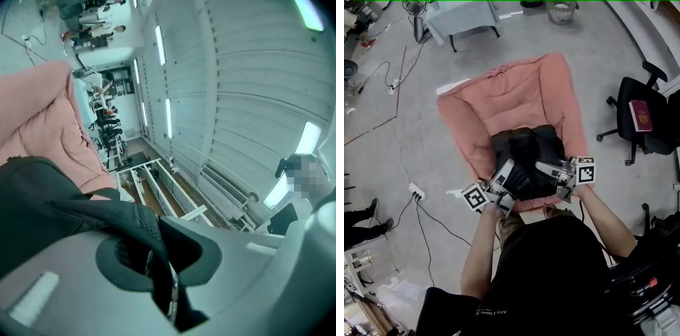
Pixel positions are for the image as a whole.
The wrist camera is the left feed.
What's the camera depth reading for the surface at x=221, y=142, in m? Format: JSON Answer: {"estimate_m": 2.07}
Report the point-to-point distance between the surface at x=138, y=83 and the surface at x=146, y=186. Give it in m. Format: JSON Answer: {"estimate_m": 4.81}
depth of the surface at x=90, y=163
Give it in m. Format: JSON Answer: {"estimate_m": 0.35}
Give an estimate of the distance between the surface at x=90, y=163 and the surface at x=123, y=192. Give it in m. Format: JSON Answer: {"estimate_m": 1.97}
Depth estimate for the surface at x=123, y=192, please. Give it in m. Format: JSON Answer: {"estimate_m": 2.10}
How far is the surface at x=134, y=81 from where the picture was taken, in m? Format: JSON Answer: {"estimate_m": 3.83}
How far back from the lens is the surface at x=146, y=75, in m? Format: JSON Answer: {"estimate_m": 3.61}
What's the distance between the surface at x=221, y=142 and the surface at x=146, y=75, in m? Format: JSON Answer: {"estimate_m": 4.61}
